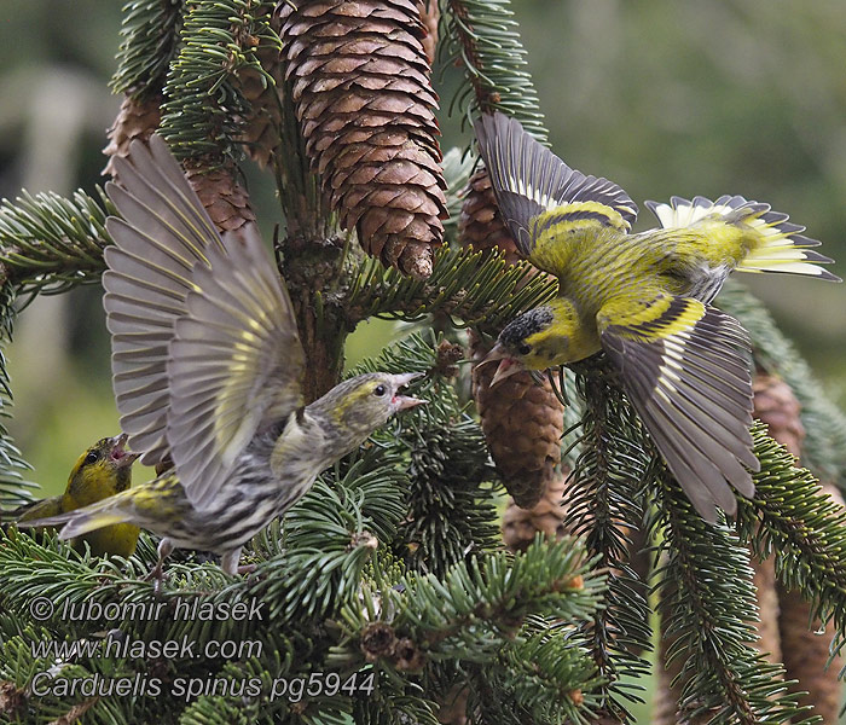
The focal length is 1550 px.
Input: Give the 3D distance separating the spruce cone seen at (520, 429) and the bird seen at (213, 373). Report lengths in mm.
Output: As the crow flies, the spruce cone seen at (520, 429) to the bird seen at (213, 373) is 109 mm.
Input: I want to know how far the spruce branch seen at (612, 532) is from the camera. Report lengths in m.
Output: The spruce branch seen at (612, 532) has a depth from the camera of 0.471 m.
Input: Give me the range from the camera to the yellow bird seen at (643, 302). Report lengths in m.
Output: The yellow bird seen at (643, 302) lies at roughly 0.532 m from the camera.
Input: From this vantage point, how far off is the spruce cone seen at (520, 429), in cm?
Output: The distance between the lens and the spruce cone seen at (520, 429) is 49.2 cm.
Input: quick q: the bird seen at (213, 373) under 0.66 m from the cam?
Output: yes
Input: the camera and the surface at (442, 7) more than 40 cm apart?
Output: yes
